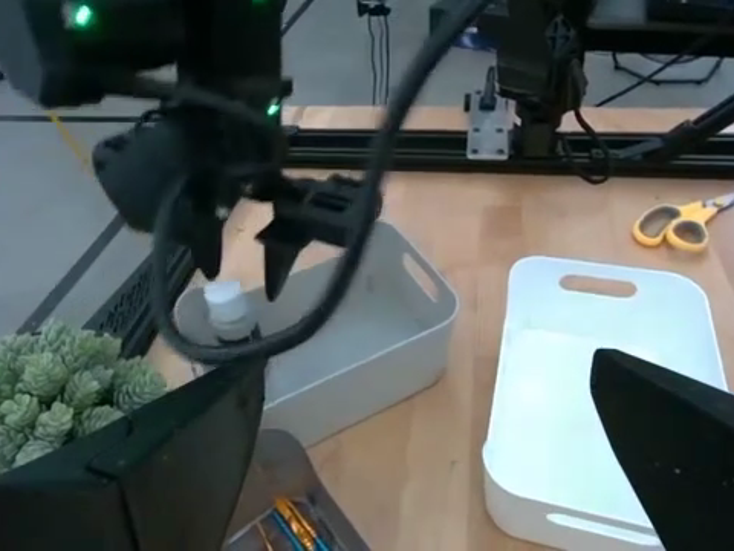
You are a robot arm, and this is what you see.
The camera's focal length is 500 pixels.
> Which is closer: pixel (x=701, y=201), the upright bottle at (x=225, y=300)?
the upright bottle at (x=225, y=300)
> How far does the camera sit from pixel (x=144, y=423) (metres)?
about 0.073 m
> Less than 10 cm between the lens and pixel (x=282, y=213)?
no
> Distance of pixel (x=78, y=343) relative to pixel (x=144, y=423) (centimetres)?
about 27.3 cm
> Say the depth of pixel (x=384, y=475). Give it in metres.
about 0.358 m
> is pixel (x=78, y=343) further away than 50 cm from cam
no
